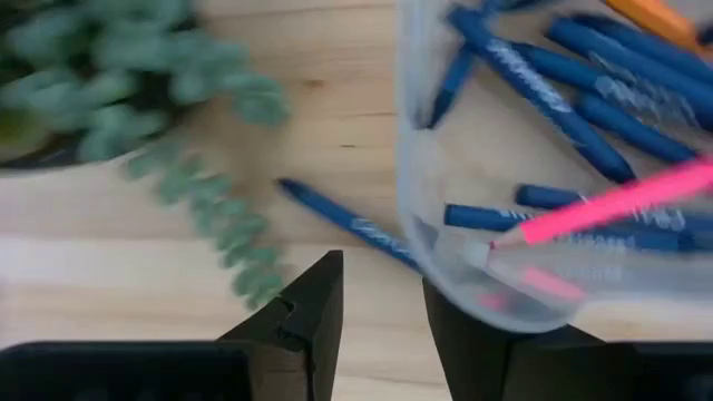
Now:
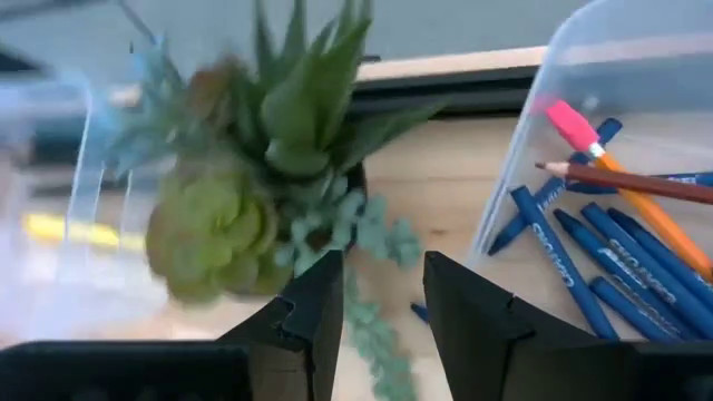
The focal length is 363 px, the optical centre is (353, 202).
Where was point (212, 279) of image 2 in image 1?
out of view
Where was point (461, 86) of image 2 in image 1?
out of view
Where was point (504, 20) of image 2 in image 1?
out of view
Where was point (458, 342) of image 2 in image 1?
on the gripper
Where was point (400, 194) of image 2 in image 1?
[263, 33]
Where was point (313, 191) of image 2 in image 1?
out of view
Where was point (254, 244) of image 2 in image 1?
out of view
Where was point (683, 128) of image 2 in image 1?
out of view
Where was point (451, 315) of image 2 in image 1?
on the gripper
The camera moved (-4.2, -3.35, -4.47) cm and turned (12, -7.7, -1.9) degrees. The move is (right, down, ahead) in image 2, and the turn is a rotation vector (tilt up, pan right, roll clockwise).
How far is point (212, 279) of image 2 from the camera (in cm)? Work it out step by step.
In image 1: out of view, so can't triangulate
Estimated depth ≈ 15.5 cm
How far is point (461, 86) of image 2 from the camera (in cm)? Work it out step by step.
In image 1: out of view, so can't triangulate
Estimated depth ≈ 20.1 cm
